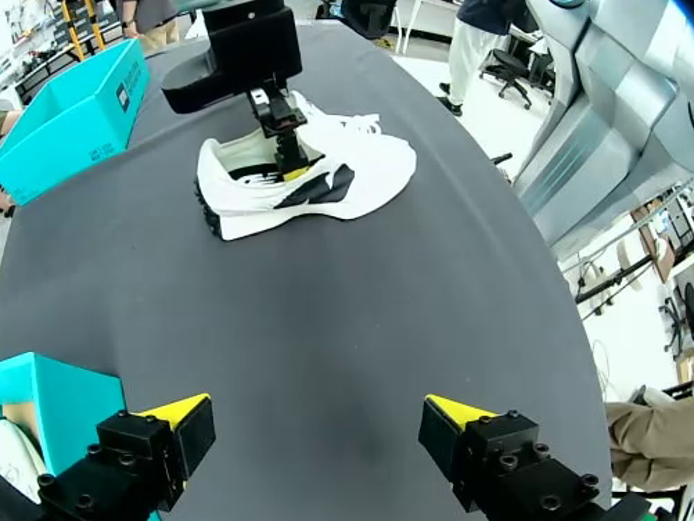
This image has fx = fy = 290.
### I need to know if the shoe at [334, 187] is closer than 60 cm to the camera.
Yes.

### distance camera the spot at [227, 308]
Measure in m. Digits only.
0.299

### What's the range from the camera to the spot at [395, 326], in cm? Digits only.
31.9

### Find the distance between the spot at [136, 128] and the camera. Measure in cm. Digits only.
42.7

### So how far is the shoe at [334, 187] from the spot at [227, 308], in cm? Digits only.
18.3

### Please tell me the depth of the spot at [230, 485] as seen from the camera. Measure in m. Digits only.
0.210

